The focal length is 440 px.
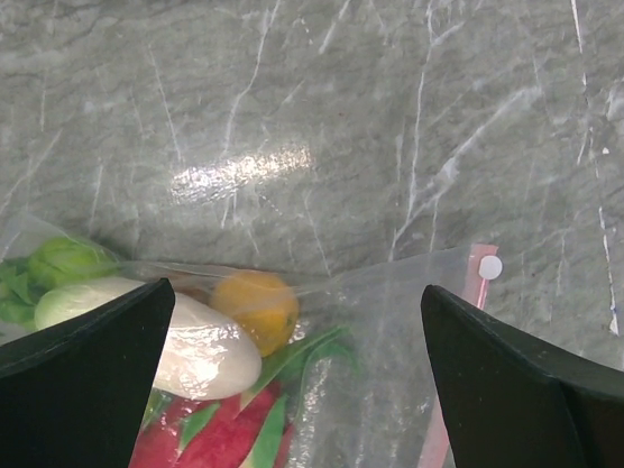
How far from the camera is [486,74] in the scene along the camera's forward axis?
0.330 metres

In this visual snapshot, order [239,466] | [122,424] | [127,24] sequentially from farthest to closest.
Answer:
[127,24], [239,466], [122,424]

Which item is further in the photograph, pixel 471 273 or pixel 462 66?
pixel 462 66

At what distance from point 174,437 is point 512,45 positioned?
35.9cm

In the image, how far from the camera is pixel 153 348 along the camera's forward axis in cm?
13.5

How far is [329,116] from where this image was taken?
332 millimetres

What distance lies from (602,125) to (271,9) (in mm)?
265

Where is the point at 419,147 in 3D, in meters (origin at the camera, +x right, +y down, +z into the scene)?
(0.081, -0.065, 0.334)

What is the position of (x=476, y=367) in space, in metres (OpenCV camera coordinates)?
(0.038, 0.031, 0.100)

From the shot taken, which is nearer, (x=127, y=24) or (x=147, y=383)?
(x=147, y=383)

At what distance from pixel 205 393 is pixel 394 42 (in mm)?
275

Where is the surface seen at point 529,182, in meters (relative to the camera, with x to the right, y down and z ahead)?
(0.167, -0.040, 0.336)

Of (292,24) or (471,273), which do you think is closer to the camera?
(471,273)

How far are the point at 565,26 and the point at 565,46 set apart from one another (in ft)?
0.048

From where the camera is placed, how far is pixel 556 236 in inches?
13.34

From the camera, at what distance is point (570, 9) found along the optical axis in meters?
0.327

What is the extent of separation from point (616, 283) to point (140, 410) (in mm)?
361

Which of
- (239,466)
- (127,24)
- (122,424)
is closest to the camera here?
(122,424)

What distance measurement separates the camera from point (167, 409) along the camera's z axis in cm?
28.0

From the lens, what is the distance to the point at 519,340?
0.312 feet

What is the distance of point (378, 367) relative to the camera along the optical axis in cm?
34.5

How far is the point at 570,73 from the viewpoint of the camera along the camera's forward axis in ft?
1.084

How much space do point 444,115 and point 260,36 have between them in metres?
0.150
